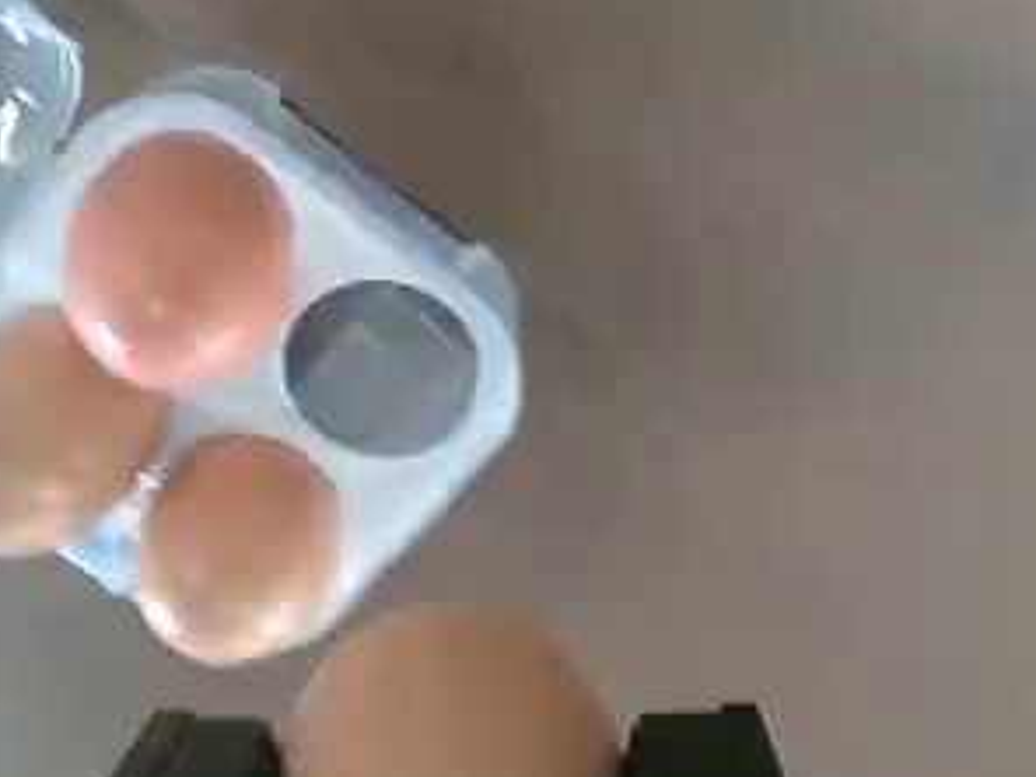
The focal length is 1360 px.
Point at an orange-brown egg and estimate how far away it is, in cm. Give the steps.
Position in the image: (239, 530)
Edges: (211, 664), (267, 440)
Apparent size = √((267 − 211)² + (664 − 440)²) = 231 px
Real size ≈ 4.6 cm
Distance from the camera = focal length × real size / apparent size = 1360 × 4.6 / 231 = 27.1 cm
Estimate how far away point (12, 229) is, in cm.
26.2
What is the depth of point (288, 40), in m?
0.28
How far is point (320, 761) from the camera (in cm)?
12.6
